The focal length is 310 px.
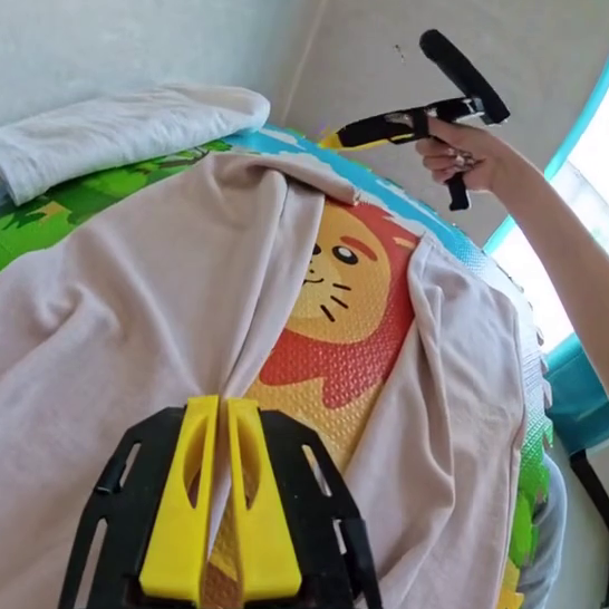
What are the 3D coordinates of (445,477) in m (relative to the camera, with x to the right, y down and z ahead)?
(0.121, 0.127, 0.219)

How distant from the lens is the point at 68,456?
13.6 centimetres

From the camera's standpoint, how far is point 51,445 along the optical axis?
136mm

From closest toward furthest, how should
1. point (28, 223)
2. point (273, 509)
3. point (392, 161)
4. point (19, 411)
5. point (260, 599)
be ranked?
point (260, 599), point (273, 509), point (19, 411), point (28, 223), point (392, 161)

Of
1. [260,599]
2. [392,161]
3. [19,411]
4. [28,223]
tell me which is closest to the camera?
[260,599]

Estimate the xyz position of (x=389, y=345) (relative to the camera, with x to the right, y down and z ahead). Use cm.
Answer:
(8.5, 3.7, 31.2)

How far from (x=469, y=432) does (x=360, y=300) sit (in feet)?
0.560

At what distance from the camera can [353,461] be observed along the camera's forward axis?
208 mm

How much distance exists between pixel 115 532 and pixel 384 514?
19.7cm

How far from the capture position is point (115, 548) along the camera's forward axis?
0.151 ft

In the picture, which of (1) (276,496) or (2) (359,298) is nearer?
(1) (276,496)

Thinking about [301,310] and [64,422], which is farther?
[301,310]

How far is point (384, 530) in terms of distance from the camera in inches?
7.14

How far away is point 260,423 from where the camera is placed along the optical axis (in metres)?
0.098

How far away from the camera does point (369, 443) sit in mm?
223

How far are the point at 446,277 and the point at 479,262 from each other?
215mm

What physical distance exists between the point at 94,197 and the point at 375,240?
1.194 feet

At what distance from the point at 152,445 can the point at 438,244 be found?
55.4 cm

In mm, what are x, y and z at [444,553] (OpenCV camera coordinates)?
(125, 180, 188)

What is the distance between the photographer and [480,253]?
0.644 meters

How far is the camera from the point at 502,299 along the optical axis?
1.650ft

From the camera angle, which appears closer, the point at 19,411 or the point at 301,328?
the point at 19,411

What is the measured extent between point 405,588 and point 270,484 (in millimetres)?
179
